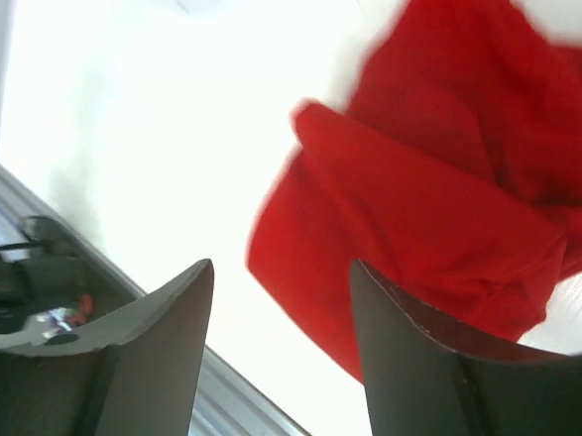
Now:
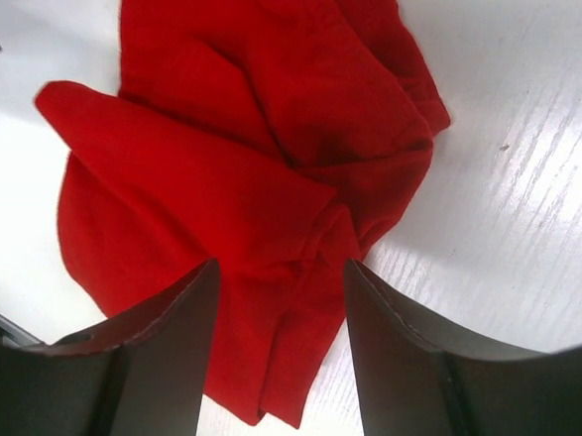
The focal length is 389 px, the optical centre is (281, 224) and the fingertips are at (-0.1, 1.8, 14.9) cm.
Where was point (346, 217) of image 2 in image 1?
[561, 251]
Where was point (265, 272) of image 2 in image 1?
[460, 285]
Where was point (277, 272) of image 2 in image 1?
[472, 287]
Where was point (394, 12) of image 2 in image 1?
out of view
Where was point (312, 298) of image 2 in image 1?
[496, 316]
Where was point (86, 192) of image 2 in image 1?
[303, 194]
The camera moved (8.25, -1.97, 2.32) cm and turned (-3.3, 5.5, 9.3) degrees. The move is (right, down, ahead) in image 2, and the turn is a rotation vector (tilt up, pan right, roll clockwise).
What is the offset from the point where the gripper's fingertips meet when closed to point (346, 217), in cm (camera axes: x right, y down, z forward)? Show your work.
In image 1: (561, 251)
Lens distortion: small
Without the rotation = (561, 251) rotated by (3.3, -5.5, -9.3) degrees = (507, 188)
Shift in x = 507 - 346 = 161 px
Pixels from centre = 507 - 281 = 226 px
Depth = (focal length * move right - pixels from centre * move ahead) / shift = (389 * 8.25 - 226 * 2.32) / 161 = (3209.25 - 524.32) / 161 = 2684.93 / 161 = 16.7 cm
Right of the camera = (x - centre x) * depth / focal length = (346 - 281) * 16.7 / 389 = 2.8 cm
Down from the camera = (y - centre y) * depth / focal length = (217 - 224) * 16.7 / 389 = -0.3 cm
Offset = (right, down, depth) - fingertips = (2.8, -0.3, 16.7) - (-0.1, 1.8, 14.9) = (2.9, -2.1, 1.8) cm
Between the fingers? no
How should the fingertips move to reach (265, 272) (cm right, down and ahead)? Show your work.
In image 1: (460, 285)
Lens distortion: small
Without the rotation = (460, 285) rotated by (3.3, -5.5, -9.3) degrees = (421, 235)
Shift in x = 421 - 265 = 156 px
Pixels from centre = 421 - 281 = 140 px
Depth = (focal length * move right - pixels from centre * move ahead) / shift = (389 * 8.25 - 140 * 2.32) / 156 = (3209.25 - 324.8) / 156 = 2884.45 / 156 = 18.5 cm
Right of the camera = (x - centre x) * depth / focal length = (265 - 281) * 18.5 / 389 = -0.8 cm
Down from the camera = (y - centre y) * depth / focal length = (272 - 224) * 18.5 / 389 = 2.3 cm
Offset = (right, down, depth) - fingertips = (-0.8, 2.3, 18.5) - (-0.1, 1.8, 14.9) = (-0.7, 0.5, 3.6) cm
Between the fingers? no
